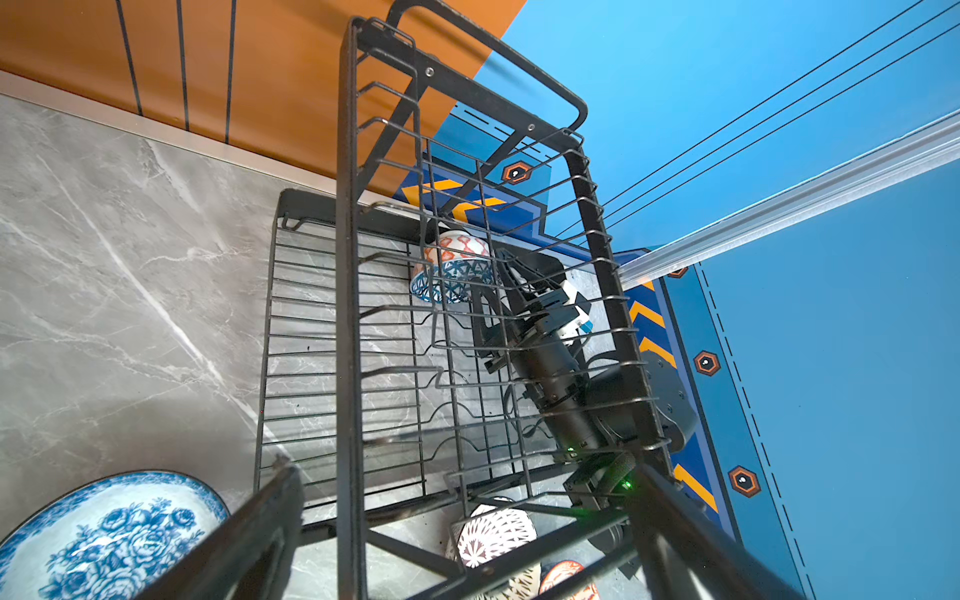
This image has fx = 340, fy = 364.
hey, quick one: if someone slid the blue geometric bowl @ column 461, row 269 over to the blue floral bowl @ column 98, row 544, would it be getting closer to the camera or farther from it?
Closer.
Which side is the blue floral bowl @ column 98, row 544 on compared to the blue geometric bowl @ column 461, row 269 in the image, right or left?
Left.
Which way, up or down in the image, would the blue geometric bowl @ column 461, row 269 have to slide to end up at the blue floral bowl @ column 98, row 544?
Down.
